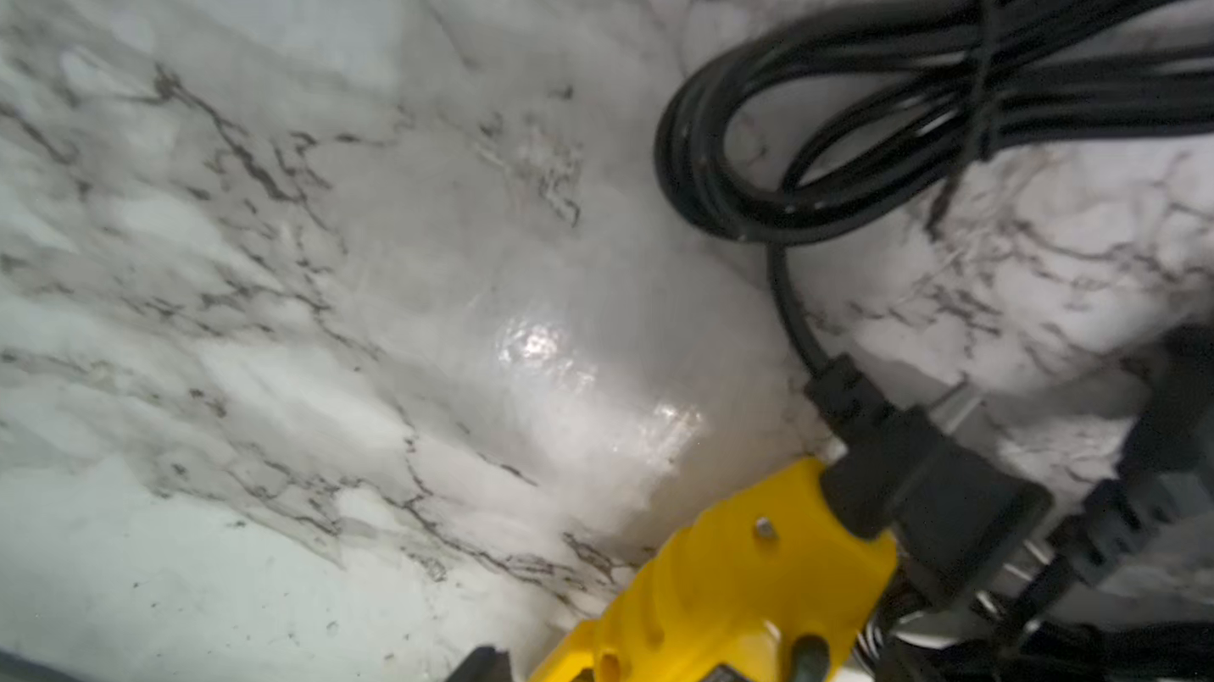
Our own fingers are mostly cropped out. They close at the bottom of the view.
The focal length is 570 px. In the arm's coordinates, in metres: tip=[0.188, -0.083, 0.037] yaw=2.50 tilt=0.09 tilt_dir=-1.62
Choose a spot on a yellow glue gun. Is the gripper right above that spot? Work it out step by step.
Yellow glue gun: pixel (697, 625)
Where the gripper would land: (684, 671)
Offset right in the picture ≈ 0.002 m
Offset up in the picture ≈ 0.008 m
Picture right, in the arm's axes = (cos(yaw), sin(yaw)) = (cos(2.50), sin(2.50)) = (-0.801, 0.598)
Picture up, in the arm's axes = (-sin(yaw), cos(yaw)) = (-0.598, -0.801)
Move = offset right * picture right + offset up * picture up = 0.002 * (-0.801, 0.598) + 0.008 * (-0.598, -0.801) = (-0.006, -0.005) m
New position = tip + move = (0.188, -0.083) + (-0.006, -0.005) = (0.182, -0.088) m
Distance to move = sqrt((-0.006)^2 + (-0.005)^2) = 0.008 m
Lined up (within 0.02 m)? 0.008 < 0.02, so yes
